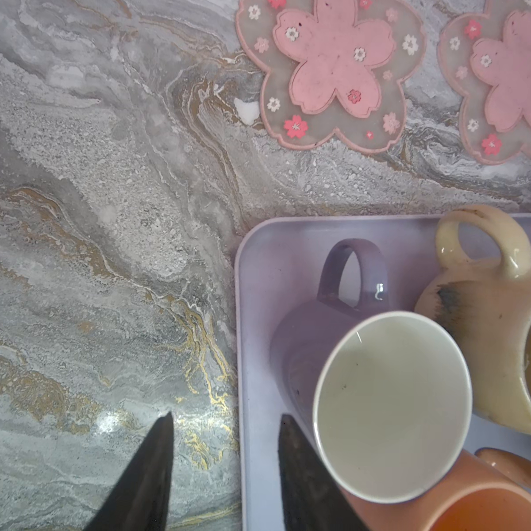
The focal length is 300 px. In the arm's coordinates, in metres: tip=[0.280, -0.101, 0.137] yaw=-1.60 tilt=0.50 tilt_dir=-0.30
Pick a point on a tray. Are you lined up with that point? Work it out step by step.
Tray: pixel (248, 299)
Where the gripper would land: (198, 336)
Error right in the image ≈ 0.037 m
Error up in the image ≈ 0.025 m
Image right, in the arm's axes = (cos(yaw), sin(yaw)) = (cos(-1.60), sin(-1.60)) = (-0.029, -1.000)
Image up, in the arm's axes = (-sin(yaw), cos(yaw)) = (1.000, -0.029)
Move = error right × image right + error up × image up = 0.037 × (-0.029, -1.000) + 0.025 × (1.000, -0.029) = (0.024, -0.038) m
New position = tip + move = (0.280, -0.101) + (0.024, -0.038) = (0.304, -0.139) m
Distance to move = √(0.024² + (-0.038)²) = 0.045 m
Lined up (within 0.02 m)? 0.045 ≥ 0.02, so no
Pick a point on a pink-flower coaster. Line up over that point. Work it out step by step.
Pink-flower coaster: pixel (334, 69)
Where the gripper would land: (198, 336)
Error right in the image ≈ 0.106 m
Error up in the image ≈ 0.193 m
Image right, in the arm's axes = (cos(yaw), sin(yaw)) = (cos(-1.60), sin(-1.60)) = (-0.029, -1.000)
Image up, in the arm's axes = (-sin(yaw), cos(yaw)) = (1.000, -0.029)
Move = error right × image right + error up × image up = 0.106 × (-0.029, -1.000) + 0.193 × (1.000, -0.029) = (0.190, -0.112) m
New position = tip + move = (0.280, -0.101) + (0.190, -0.112) = (0.470, -0.213) m
Distance to move = √(0.190² + (-0.112)²) = 0.221 m
Lined up before moving (within 0.02 m)? 0.221 ≥ 0.02, so no
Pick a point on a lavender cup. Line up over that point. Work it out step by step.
Lavender cup: pixel (394, 404)
Where the gripper would land: (198, 336)
Error right in the image ≈ 0.121 m
Error up in the image ≈ -0.033 m
Image right, in the arm's axes = (cos(yaw), sin(yaw)) = (cos(-1.60), sin(-1.60)) = (-0.029, -1.000)
Image up, in the arm's axes = (-sin(yaw), cos(yaw)) = (1.000, -0.029)
Move = error right × image right + error up × image up = 0.121 × (-0.029, -1.000) + (-0.033) × (1.000, -0.029) = (-0.037, -0.120) m
New position = tip + move = (0.280, -0.101) + (-0.037, -0.120) = (0.243, -0.221) m
Distance to move = √((-0.037)² + (-0.120)²) = 0.126 m
Lined up before moving (within 0.02 m)? 0.126 ≥ 0.02, so no
